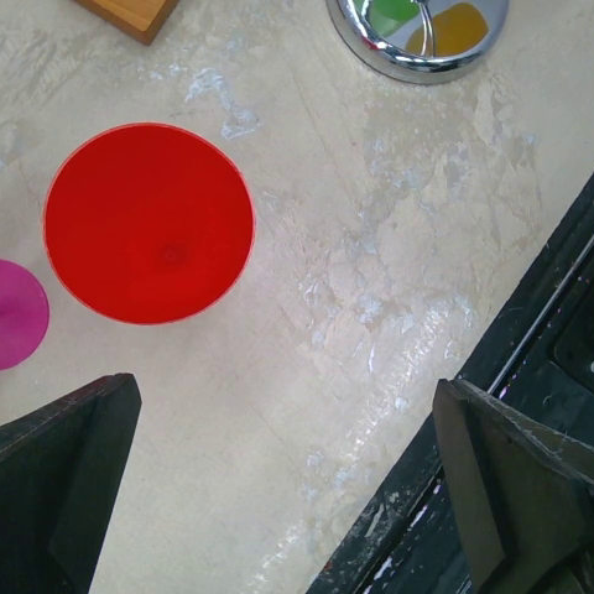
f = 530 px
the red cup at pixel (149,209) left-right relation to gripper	left
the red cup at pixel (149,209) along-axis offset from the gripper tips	14.2 centimetres
